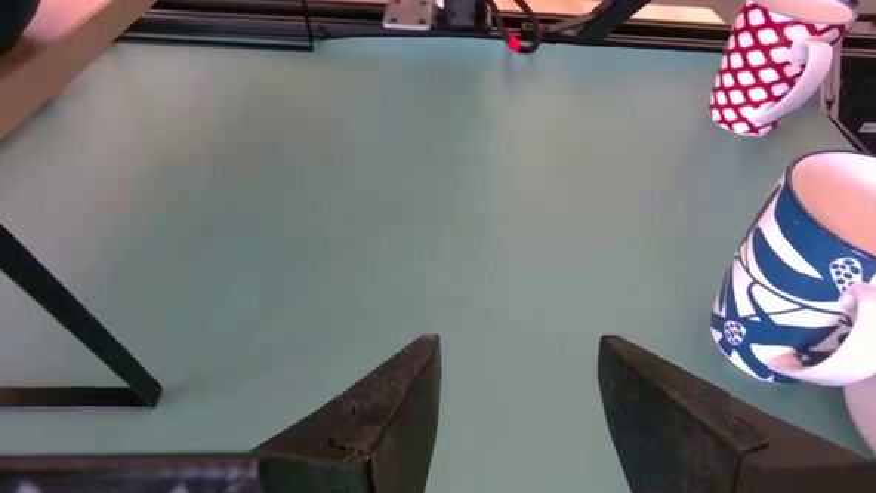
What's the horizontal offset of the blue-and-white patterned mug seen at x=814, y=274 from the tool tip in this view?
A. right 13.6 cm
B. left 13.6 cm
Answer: A.
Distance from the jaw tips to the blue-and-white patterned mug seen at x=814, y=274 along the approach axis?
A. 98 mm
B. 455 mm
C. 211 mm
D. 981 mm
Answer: A.
